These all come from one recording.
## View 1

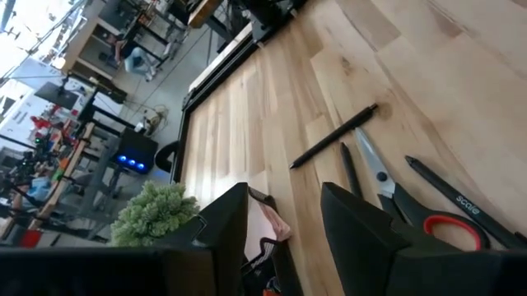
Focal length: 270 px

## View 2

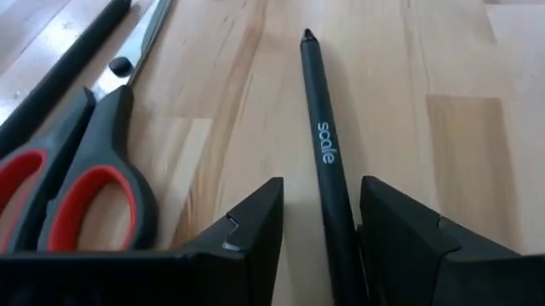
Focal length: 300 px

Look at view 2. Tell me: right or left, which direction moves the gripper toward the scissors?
left
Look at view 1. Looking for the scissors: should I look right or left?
right
